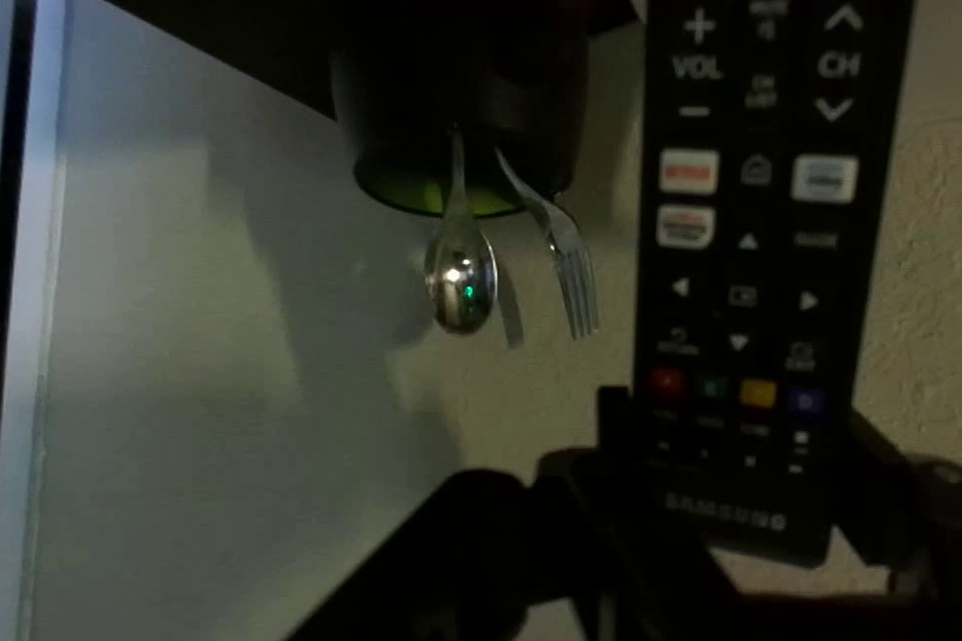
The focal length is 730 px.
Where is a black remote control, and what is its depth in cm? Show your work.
Position in the image: (773, 70)
Edge pixels: (639, 263), (869, 283)
Size in the image = √((869 − 639)² + (283 − 263)²) = 231 px
Physical size ≈ 4.1 cm
Distance from the camera = focal length × physical size / size in the image = 730 × 4.1 / 231 = 13.0 cm
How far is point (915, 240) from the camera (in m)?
0.297
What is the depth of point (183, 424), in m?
0.519
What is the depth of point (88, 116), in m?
0.608
